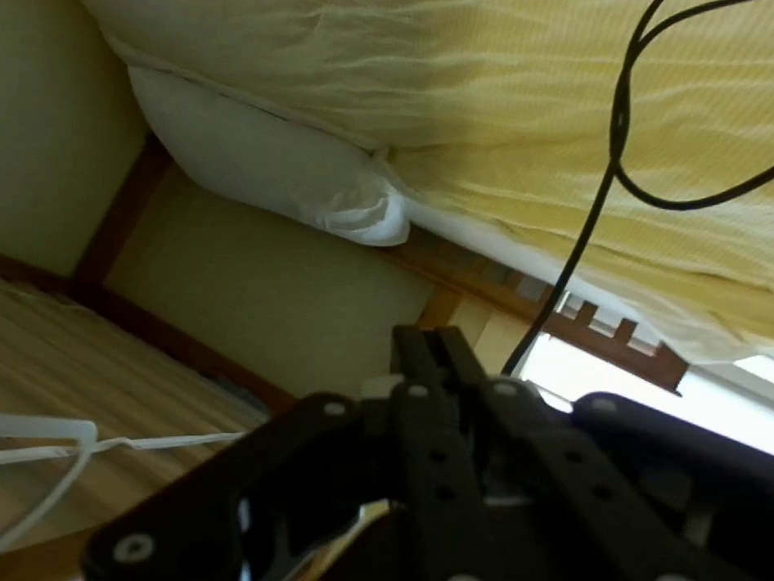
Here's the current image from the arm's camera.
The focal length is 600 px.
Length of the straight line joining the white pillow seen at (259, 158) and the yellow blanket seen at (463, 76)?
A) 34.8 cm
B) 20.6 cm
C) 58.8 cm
C) 58.8 cm
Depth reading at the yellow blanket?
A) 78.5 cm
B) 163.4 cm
A) 78.5 cm
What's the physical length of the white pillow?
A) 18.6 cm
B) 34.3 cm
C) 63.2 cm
C) 63.2 cm
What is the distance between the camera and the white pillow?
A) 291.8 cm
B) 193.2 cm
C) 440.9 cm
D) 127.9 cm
D) 127.9 cm
